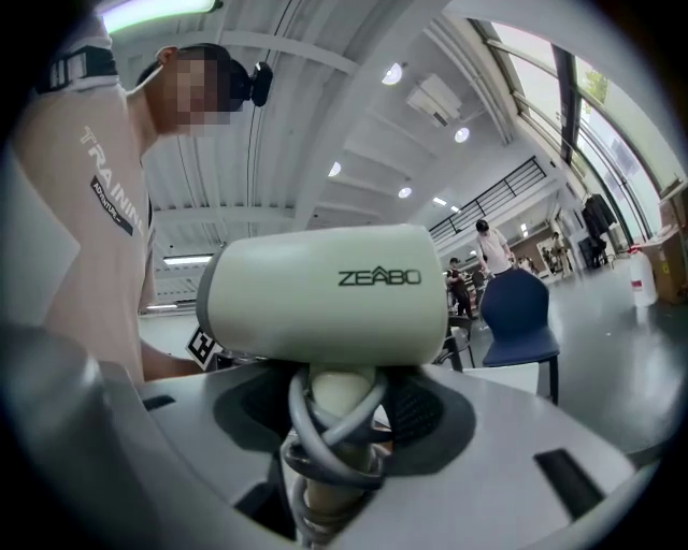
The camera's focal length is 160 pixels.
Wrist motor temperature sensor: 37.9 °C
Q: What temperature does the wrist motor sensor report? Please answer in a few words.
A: 37.9 °C
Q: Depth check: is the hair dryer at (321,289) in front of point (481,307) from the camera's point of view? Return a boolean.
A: true
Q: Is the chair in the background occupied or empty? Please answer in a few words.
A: It appears empty.
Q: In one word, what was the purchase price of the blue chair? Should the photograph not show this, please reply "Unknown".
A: Unknown
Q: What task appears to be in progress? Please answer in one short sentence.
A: A hair dryer with its cord wrapped around the handle appears to be being handled.
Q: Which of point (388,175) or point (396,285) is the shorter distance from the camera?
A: point (396,285)
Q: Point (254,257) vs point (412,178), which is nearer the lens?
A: point (254,257)
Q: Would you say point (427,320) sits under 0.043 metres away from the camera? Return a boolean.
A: false
